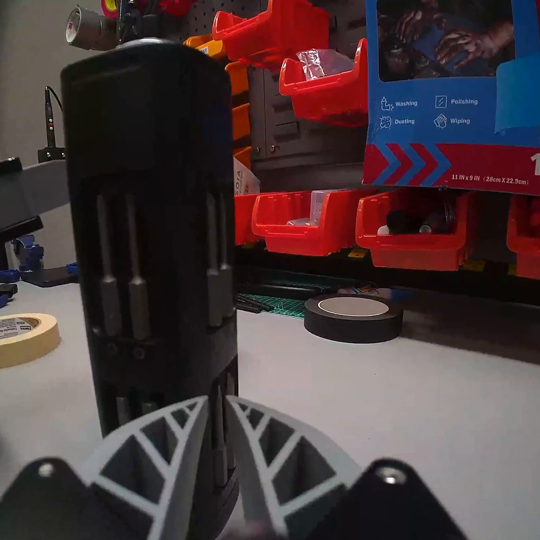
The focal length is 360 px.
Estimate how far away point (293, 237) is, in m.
0.422
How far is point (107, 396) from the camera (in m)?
0.142
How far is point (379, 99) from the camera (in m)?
0.294
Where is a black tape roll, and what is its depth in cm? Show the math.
Location: (357, 319)
Edges: (304, 317), (402, 320)
Span in the image = sqrt((402 - 304)**2 + (320 - 317)**2) = 98 px
Actual span ~ 10.5 cm
Depth = focal length * actual span / span in the image = 360 * 10.5 / 98 = 38.6 cm
